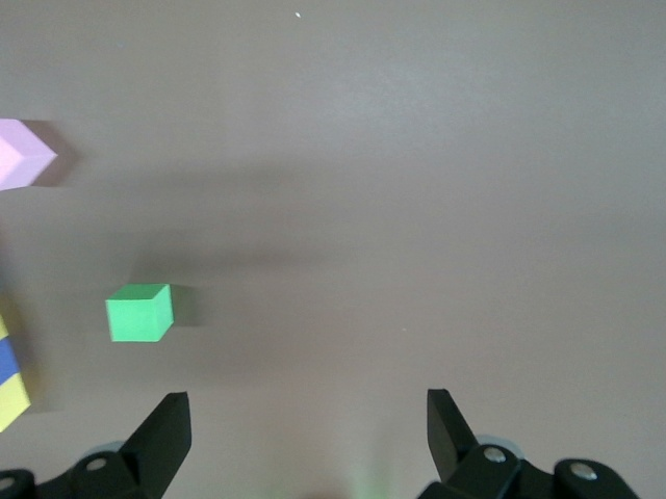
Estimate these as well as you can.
the green cube near 139,311 sideways distance from gripper - left: 24.1 centimeters
end effector approach distance the green cube near 139,311 - 35.8 centimeters
